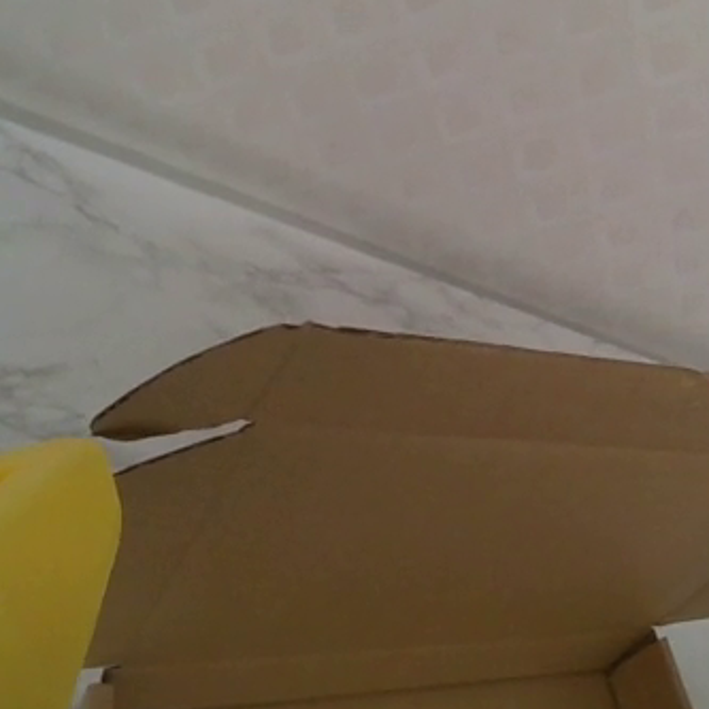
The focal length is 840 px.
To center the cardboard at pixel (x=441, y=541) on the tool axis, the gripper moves 0.01 m left and 0.17 m down.
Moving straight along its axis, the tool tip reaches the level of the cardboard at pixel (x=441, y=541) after 0.13 m.
